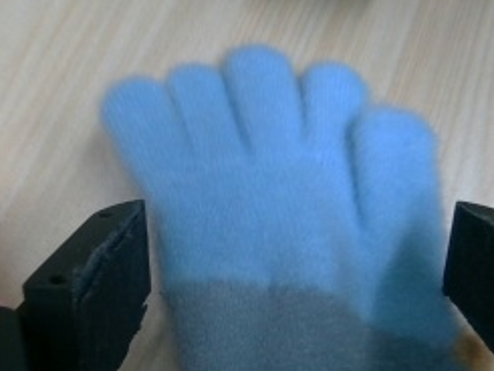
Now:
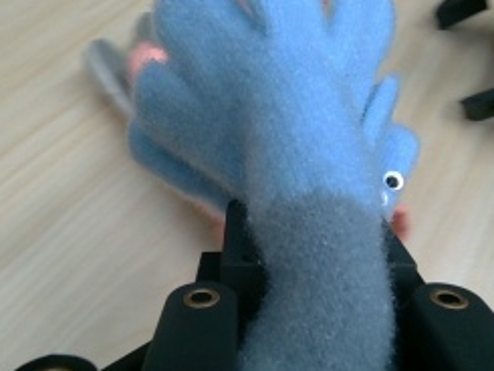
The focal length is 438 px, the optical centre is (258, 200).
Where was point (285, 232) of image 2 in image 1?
moved
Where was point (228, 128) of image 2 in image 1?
moved
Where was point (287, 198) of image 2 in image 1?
moved
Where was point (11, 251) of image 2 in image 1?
out of view
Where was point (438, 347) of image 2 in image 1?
on the gripper
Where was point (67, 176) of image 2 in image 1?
out of view
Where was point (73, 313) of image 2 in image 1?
out of view
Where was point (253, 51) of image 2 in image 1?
moved
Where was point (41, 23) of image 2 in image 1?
out of view
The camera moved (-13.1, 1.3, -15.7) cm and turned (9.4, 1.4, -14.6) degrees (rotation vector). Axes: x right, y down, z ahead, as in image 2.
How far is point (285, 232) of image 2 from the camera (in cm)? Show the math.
Same point in image 1: it moved, so can't triangulate
Estimated depth ~ 8.3 cm
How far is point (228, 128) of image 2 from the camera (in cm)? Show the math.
Same point in image 1: it moved, so can't triangulate
Estimated depth ~ 9.9 cm
